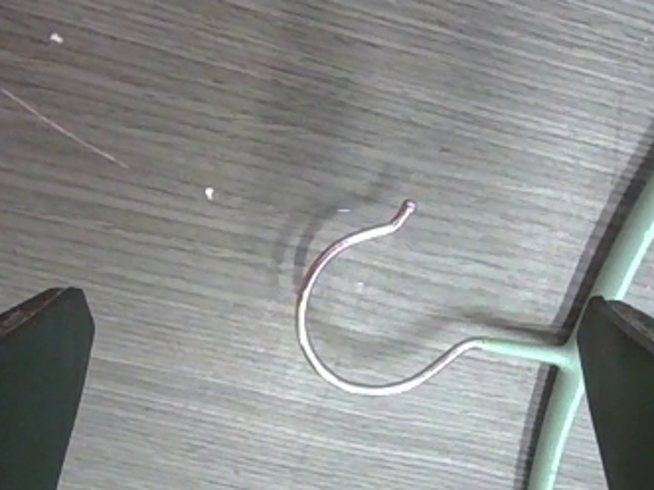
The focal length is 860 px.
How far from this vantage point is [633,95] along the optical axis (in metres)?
0.229

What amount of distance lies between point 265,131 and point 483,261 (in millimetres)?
71

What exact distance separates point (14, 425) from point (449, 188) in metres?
0.144

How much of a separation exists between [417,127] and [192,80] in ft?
0.199

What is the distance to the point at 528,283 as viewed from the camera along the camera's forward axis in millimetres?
243

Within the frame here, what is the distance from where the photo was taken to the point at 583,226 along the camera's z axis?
9.41 inches

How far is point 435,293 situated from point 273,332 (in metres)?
0.047

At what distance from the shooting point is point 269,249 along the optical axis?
0.775 feet

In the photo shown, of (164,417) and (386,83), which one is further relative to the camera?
(164,417)

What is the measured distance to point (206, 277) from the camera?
9.36 inches

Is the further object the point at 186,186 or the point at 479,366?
the point at 479,366

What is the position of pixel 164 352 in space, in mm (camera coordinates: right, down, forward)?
(-46, 30, 244)

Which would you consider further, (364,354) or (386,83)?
(364,354)

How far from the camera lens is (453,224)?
23.7 cm

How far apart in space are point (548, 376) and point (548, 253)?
3.8 cm

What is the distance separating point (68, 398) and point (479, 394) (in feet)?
0.467

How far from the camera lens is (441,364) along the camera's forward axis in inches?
9.24

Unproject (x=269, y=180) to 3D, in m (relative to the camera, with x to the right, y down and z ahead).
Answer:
(-0.015, -0.017, 0.231)

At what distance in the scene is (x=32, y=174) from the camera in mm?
227

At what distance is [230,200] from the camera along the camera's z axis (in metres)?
0.232

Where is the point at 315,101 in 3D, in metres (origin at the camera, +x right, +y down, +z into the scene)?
(-0.003, -0.038, 0.225)
